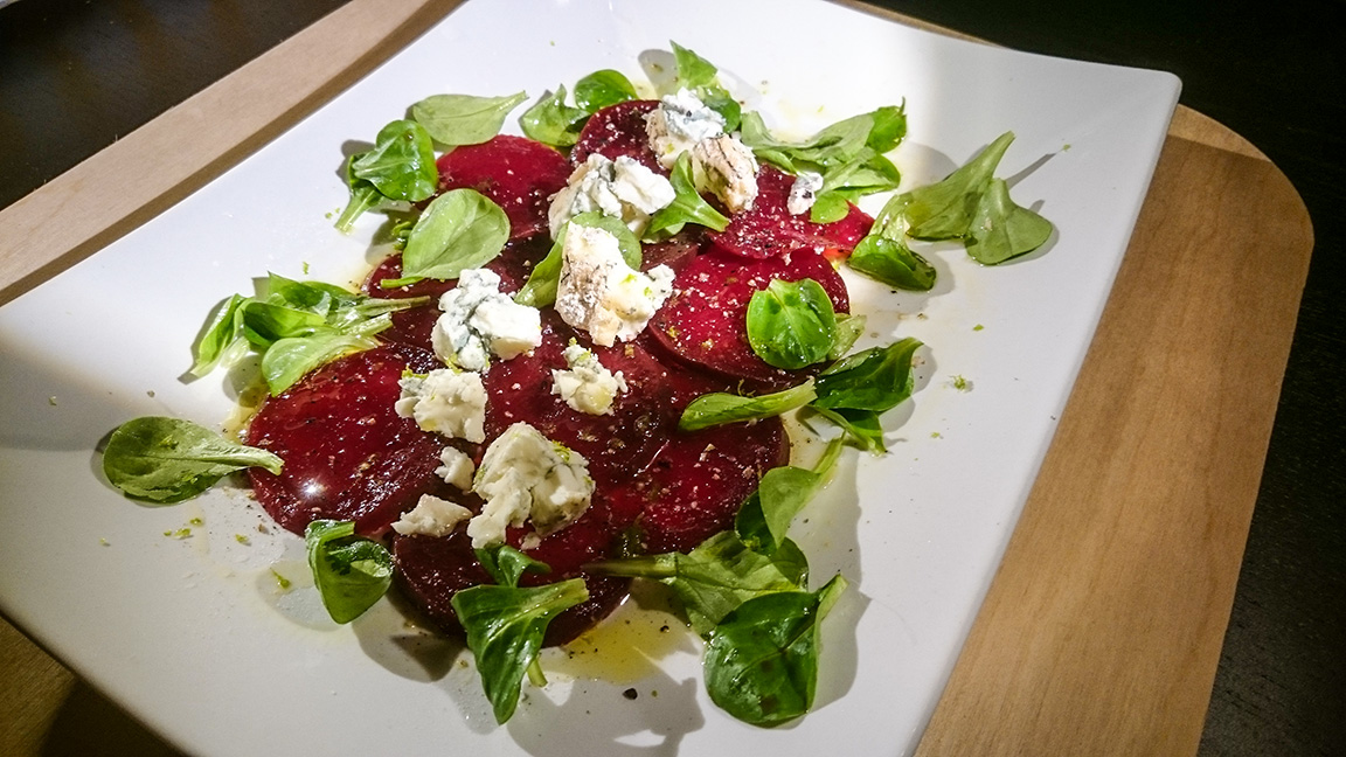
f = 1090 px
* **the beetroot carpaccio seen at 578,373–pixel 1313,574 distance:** 21.4 centimetres
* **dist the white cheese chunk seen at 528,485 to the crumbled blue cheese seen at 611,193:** 9.6 centimetres
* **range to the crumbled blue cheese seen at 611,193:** 30.0 centimetres
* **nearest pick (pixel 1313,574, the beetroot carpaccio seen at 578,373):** the beetroot carpaccio seen at 578,373
